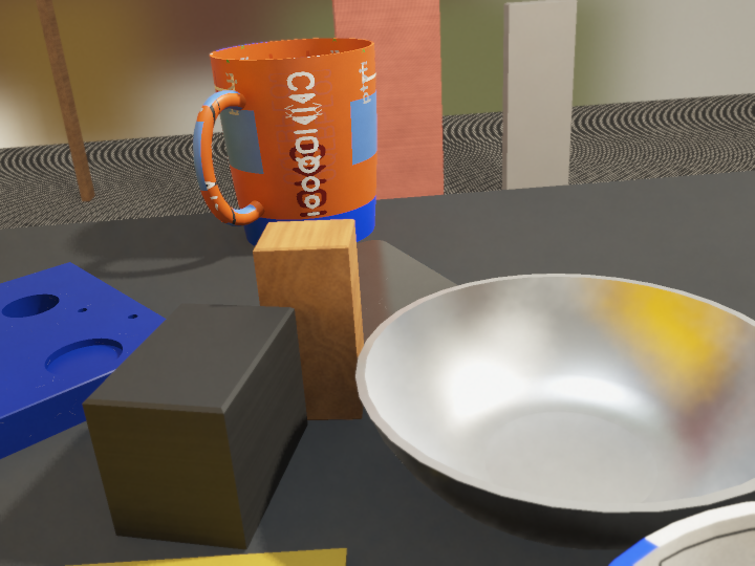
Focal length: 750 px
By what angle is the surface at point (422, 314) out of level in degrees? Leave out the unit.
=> 70
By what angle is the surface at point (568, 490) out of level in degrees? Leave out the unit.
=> 0
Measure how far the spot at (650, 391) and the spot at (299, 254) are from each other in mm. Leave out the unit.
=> 139
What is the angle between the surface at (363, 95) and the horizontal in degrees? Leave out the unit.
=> 88
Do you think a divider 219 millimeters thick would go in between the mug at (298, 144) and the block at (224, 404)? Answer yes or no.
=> no
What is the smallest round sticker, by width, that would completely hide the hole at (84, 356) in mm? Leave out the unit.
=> 32
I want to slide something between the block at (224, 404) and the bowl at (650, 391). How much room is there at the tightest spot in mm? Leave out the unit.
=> 27
